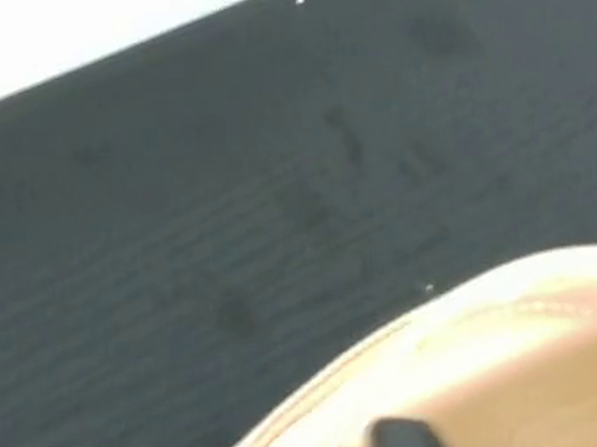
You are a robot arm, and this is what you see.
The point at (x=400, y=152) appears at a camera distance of 31.8 centimetres.
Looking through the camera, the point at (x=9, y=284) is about 27.9 centimetres away.
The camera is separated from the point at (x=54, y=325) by 27.6 centimetres.
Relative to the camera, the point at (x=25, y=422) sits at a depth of 26.2 centimetres.
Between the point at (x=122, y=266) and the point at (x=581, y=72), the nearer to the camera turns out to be the point at (x=122, y=266).
